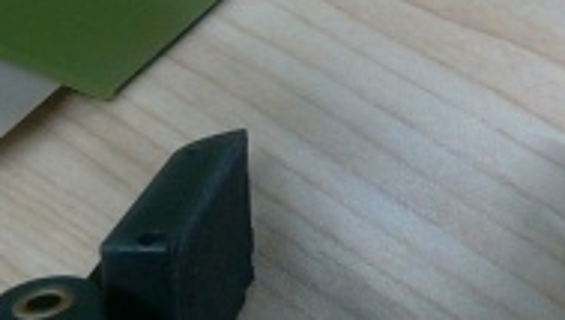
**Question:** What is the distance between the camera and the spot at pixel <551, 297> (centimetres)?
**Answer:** Around 10.7 cm.

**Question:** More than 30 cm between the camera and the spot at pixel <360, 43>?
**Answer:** No.

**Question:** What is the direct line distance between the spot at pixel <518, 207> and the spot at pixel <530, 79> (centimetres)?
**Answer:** Around 2.9 cm.

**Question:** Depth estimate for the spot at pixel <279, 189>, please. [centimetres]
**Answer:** Around 12.2 cm.

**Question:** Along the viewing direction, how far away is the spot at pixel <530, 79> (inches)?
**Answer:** Around 5.0 in.

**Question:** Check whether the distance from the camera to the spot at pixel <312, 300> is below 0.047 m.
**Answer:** No.

